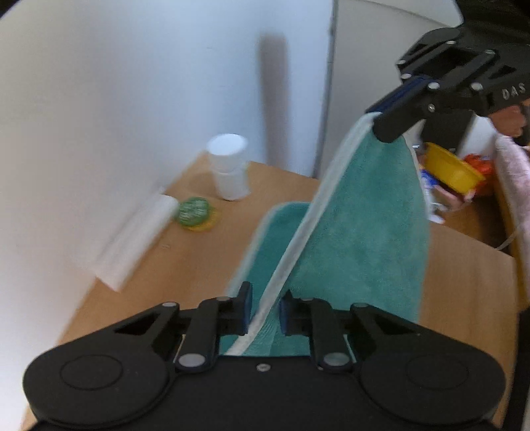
I'm curious, is the white bottle narrower than 0.06 m?
(A) Yes
(B) No
(A) Yes
The white bottle doesn't move. Which way, right or left, does the yellow bowl at (450, 168) need to travel in the image to reach it?
(A) right
(B) left
(B) left
To get the white roll over to the white bottle, would it have to go right or left in the image?
(A) right
(B) left
(A) right
